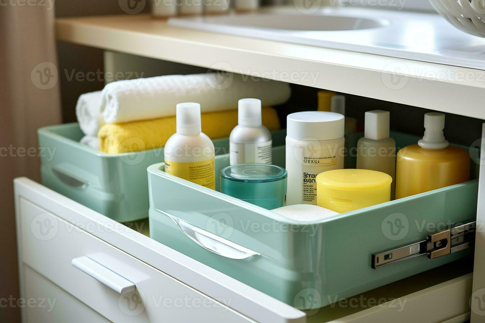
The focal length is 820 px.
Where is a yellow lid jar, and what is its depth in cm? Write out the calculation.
Position in the image: (352, 189)
Opposite edges: (317, 191), (390, 186)
Span in pixels = √((390 - 317)² + (191 - 186)²) = 73 px
True span ≈ 7.8 cm
Distance from the camera = focal length × true span / span in pixels = 820 × 7.8 / 73 = 87.6 cm
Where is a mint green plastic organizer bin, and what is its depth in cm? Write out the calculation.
Position in the image: (301, 243)
Opposite edges: (150, 231), (468, 250)
Span in pixels = √((468 - 150)² + (250 - 231)²) = 319 px
True span ≈ 32.8 cm
Distance from the camera = focal length × true span / span in pixels = 820 × 32.8 / 319 = 84.3 cm
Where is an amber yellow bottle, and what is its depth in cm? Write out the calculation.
Position in the image: (431, 161)
Opposite edges: (398, 197), (447, 141)
Span in pixels = √((447 - 398)² + (197 - 141)²) = 74 px
True span ≈ 8.3 cm
Distance from the camera = focal length × true span / span in pixels = 820 × 8.3 / 74 = 92.0 cm
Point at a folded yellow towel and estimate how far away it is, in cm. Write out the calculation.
Position in the image: (167, 129)
Opposite edges: (100, 140), (276, 115)
Span in pixels = √((276 - 100)² + (140 - 115)²) = 178 px
True span ≈ 23.8 cm
Distance from the camera = focal length × true span / span in pixels = 820 × 23.8 / 178 = 109.6 cm
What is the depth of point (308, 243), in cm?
80.1
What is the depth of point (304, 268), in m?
0.807
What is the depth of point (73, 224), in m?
1.042
